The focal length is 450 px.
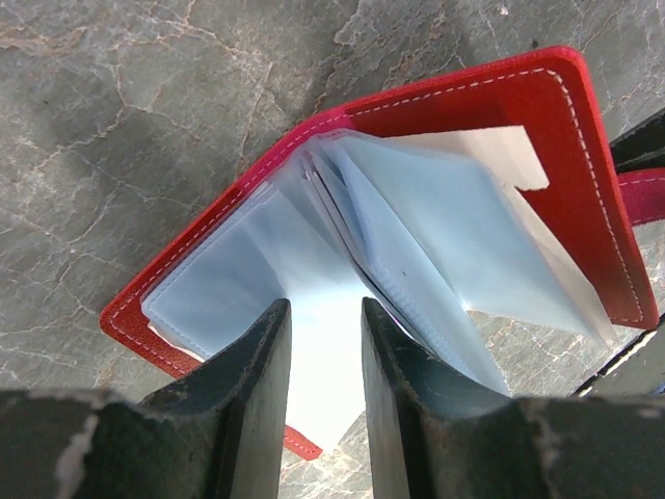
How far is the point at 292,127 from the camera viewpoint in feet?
0.44

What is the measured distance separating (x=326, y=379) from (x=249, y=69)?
4.35 inches

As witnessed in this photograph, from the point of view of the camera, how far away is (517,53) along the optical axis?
0.16m

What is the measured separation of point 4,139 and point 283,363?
8.7cm

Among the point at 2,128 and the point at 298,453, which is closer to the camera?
the point at 2,128

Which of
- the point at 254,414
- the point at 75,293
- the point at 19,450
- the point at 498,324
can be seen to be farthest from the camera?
the point at 498,324

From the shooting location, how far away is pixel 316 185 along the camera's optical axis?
12.3 centimetres

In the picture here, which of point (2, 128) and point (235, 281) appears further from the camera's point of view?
point (235, 281)

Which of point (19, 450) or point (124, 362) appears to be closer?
point (19, 450)

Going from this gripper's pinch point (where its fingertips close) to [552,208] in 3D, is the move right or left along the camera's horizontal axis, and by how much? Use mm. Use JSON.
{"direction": "right", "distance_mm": 58}

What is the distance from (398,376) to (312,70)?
90mm

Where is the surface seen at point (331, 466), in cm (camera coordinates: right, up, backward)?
(0.0, -9.9, -20.4)

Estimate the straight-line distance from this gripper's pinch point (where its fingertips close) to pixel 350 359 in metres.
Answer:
0.03

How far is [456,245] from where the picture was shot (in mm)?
130

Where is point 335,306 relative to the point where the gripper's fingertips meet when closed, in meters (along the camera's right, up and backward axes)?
(0.003, 0.000, 0.000)

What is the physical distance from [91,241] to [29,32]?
2.06 inches

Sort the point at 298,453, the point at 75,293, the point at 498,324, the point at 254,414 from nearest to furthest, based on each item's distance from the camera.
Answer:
the point at 254,414 → the point at 75,293 → the point at 298,453 → the point at 498,324

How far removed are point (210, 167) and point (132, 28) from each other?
0.128 feet

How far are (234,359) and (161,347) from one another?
0.06 metres

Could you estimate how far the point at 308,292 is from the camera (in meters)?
0.14

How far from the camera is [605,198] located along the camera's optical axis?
10.3cm

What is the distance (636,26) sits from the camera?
0.17 m

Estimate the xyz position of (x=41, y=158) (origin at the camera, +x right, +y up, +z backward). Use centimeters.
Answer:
(-7.3, 2.3, -11.1)

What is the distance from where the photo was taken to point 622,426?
0.105 feet

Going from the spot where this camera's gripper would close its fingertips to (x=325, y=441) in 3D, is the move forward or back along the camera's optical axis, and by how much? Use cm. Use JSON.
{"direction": "forward", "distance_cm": 3.9}

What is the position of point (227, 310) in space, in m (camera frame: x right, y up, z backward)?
(-0.032, -0.019, -0.138)

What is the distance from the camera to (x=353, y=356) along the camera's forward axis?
168mm
